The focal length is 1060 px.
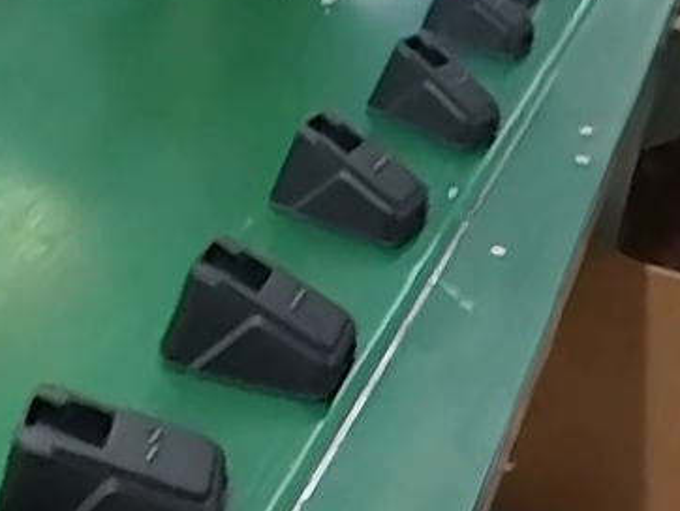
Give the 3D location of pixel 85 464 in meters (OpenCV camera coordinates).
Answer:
(-0.074, 0.062, 0.318)

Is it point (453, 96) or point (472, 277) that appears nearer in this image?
point (472, 277)

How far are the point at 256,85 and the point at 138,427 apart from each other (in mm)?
1143

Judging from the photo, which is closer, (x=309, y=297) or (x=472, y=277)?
(x=309, y=297)

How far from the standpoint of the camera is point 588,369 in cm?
86.5

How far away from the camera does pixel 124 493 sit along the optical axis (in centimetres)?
32.2

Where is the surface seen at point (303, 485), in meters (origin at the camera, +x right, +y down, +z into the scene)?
(-0.012, 0.078, 0.361)

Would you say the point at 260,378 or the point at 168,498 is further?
the point at 260,378

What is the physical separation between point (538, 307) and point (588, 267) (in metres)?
0.357

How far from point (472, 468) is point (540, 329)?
0.082m

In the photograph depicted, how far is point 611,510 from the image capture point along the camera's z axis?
930 millimetres

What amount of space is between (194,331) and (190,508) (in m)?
0.088

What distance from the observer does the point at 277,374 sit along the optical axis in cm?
39.7

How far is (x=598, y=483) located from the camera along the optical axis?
0.922m

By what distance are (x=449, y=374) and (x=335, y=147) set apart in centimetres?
13.1

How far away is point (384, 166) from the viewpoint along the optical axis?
48.7cm

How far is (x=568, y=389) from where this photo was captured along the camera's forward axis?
2.909 feet

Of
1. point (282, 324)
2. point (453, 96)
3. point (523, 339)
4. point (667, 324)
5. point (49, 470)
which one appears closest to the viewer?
point (49, 470)

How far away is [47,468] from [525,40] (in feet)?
1.561

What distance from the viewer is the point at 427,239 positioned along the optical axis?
0.509m

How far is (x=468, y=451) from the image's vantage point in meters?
0.388

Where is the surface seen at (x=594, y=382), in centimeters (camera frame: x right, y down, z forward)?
(21.2, 10.6, 87.3)

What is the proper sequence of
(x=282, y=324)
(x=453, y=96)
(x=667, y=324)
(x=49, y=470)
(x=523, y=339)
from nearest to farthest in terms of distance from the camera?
1. (x=49, y=470)
2. (x=282, y=324)
3. (x=523, y=339)
4. (x=453, y=96)
5. (x=667, y=324)
